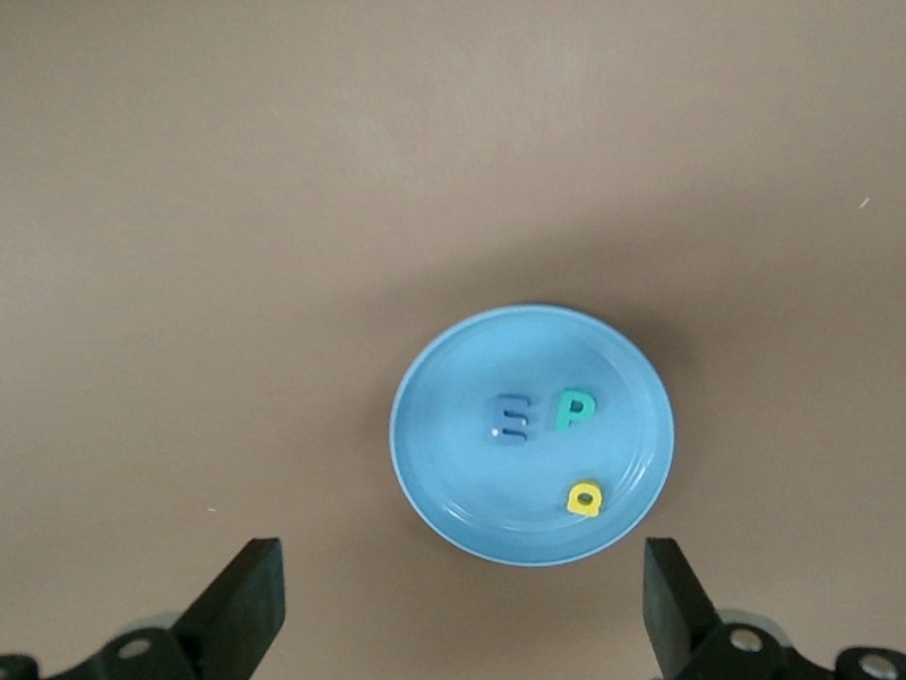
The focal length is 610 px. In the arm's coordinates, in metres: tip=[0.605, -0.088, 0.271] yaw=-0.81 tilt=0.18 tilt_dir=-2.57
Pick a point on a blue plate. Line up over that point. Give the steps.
Blue plate: at (533, 432)
Going straight down, the gripper lands at: (501, 316)
Offset right in the picture ≈ 0.021 m
Offset up in the picture ≈ -0.092 m
Picture right, in the arm's axes = (cos(yaw), sin(yaw)) = (cos(-0.81), sin(-0.81)) = (0.689, -0.724)
Picture up, in the arm's axes = (-sin(yaw), cos(yaw)) = (0.724, 0.689)
Move = offset right × picture right + offset up × picture up = 0.021 × (0.689, -0.724) + (-0.092) × (0.724, 0.689) = (-0.052, -0.079) m
Target = tip + move = (0.605, -0.088) + (-0.052, -0.079) = (0.553, -0.167) m
Length of the move = √((-0.052)² + (-0.079)²) = 0.095 m
Already lined up (within 0.02 m)? 0.095 ≥ 0.02, so no
